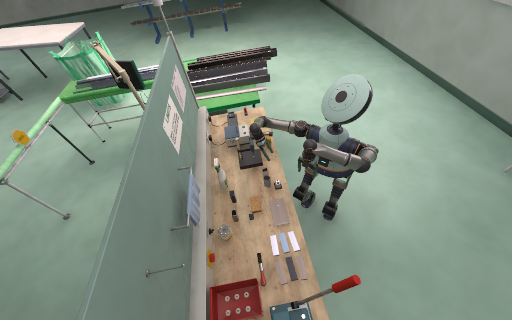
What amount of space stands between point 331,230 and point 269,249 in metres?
1.117

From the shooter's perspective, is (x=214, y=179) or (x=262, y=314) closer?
(x=262, y=314)

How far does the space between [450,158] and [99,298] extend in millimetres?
3349

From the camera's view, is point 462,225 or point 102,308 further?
point 462,225

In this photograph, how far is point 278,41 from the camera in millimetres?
5201

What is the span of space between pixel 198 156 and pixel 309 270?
1049 mm

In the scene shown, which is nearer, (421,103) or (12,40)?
(421,103)

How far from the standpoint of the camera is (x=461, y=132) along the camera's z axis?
2.731m

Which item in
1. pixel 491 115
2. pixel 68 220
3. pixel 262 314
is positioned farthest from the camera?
pixel 491 115

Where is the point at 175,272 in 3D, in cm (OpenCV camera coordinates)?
(-34.0, 47.5, 89.1)

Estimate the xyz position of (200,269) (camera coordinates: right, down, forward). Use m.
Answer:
(-0.281, 0.554, 1.068)

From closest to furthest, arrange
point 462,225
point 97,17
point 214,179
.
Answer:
point 214,179, point 462,225, point 97,17

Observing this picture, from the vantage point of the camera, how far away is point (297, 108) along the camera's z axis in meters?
3.416

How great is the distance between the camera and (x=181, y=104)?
1.458 m

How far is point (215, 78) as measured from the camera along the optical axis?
2.466m

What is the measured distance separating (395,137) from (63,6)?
44.156 feet

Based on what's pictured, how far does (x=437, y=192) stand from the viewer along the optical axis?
2.240 meters

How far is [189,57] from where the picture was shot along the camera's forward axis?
515.5 cm

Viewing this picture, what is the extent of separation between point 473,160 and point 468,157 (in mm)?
54

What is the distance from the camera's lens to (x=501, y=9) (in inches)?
96.95

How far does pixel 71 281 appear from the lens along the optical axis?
205.5cm

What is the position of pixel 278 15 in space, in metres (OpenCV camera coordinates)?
(0.687, -4.415, 6.450)

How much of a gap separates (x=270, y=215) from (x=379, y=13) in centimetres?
520.1
